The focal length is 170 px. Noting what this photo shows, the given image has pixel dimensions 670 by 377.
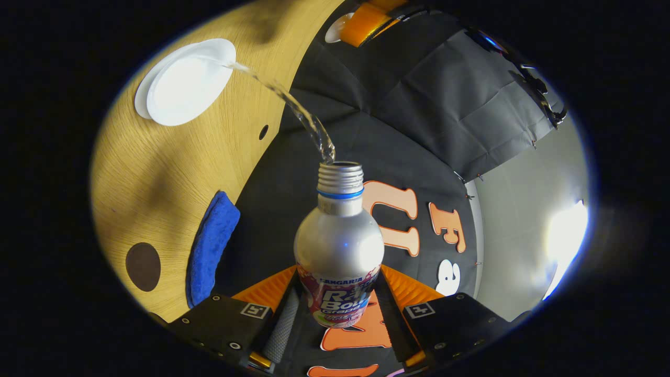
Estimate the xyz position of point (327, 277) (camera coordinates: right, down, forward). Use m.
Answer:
(-0.005, 0.055, 0.084)

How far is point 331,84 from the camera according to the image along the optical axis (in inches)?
21.91

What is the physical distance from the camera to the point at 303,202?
50.4 centimetres

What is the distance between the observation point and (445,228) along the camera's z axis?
0.72m

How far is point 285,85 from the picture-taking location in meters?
0.41

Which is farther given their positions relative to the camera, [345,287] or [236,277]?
[236,277]

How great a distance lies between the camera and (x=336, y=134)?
2.157 ft

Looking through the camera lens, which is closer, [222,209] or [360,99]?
[222,209]

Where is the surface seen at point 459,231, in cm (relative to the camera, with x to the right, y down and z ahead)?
(74.7, 26.3, 78.7)

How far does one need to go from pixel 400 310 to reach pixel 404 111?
2.799 ft

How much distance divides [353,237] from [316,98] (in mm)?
747

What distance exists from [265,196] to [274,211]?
6.3 centimetres

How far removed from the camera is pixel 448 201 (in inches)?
33.02

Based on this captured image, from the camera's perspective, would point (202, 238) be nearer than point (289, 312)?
No

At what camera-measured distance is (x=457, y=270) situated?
26.37 inches

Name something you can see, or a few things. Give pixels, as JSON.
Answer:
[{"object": "tilted water bottle", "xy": [338, 241]}]

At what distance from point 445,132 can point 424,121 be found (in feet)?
0.54

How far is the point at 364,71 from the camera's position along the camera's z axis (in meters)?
0.52
